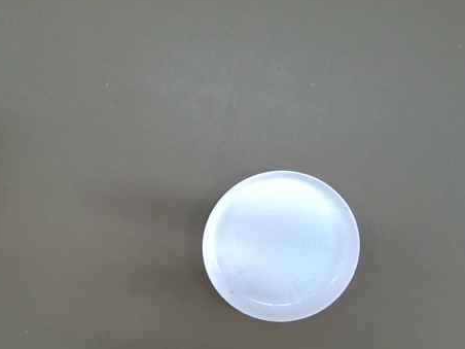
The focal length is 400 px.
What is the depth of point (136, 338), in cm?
53.5
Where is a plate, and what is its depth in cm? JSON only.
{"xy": [281, 241], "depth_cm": 48.6}
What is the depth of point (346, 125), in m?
0.458
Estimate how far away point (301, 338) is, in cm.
51.1
